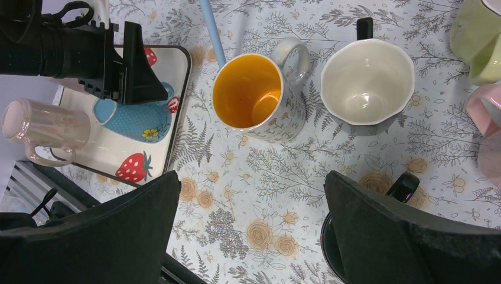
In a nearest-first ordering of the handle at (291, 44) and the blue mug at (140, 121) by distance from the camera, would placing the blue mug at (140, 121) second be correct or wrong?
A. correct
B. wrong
A
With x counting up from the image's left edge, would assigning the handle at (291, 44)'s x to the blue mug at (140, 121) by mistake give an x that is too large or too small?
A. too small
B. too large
B
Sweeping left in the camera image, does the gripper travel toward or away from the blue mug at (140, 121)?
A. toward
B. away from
A
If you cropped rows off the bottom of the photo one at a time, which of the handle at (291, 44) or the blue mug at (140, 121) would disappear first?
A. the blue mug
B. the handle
A
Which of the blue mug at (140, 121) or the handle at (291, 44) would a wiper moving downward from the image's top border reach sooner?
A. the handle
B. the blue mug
A
